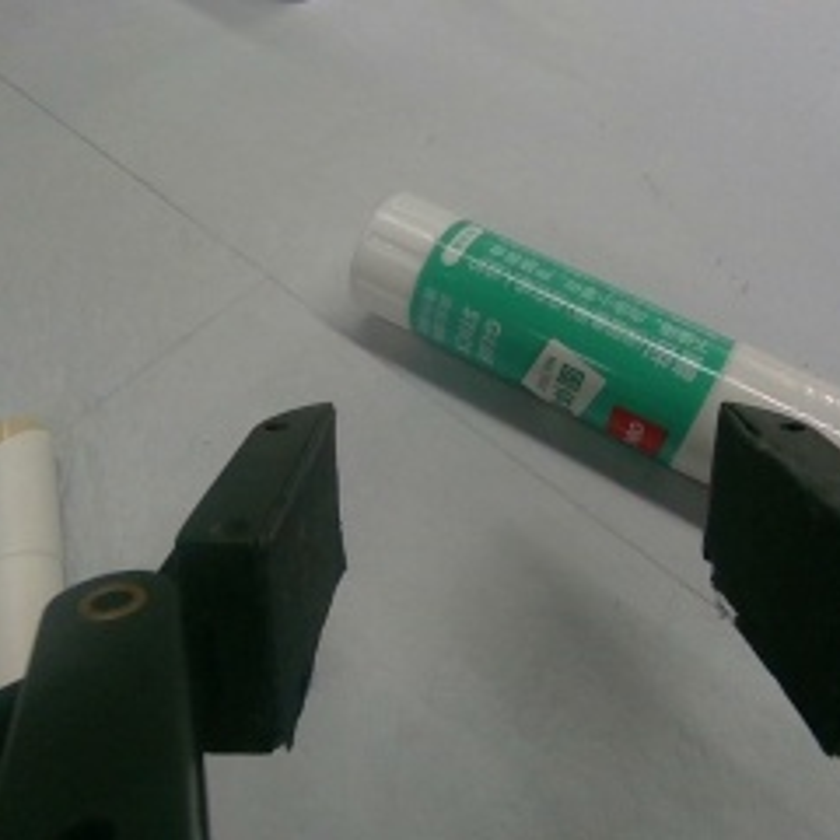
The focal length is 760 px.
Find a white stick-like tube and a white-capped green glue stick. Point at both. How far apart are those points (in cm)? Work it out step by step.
White stick-like tube: pixel (19, 509), depth ≈ 12.6 cm
White-capped green glue stick: pixel (603, 355), depth ≈ 13.4 cm
Gap across the image ≈ 10.2 cm
Depth gap = 13.4 - 12.6 = 0.8 cm
Distance = sqrt(gap across the image^2 + depth gap^2) = sqrt(10.2^2 + 0.8^2) = 10.2 cm
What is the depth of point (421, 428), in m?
0.151
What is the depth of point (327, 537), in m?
0.096
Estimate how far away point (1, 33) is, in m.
0.216
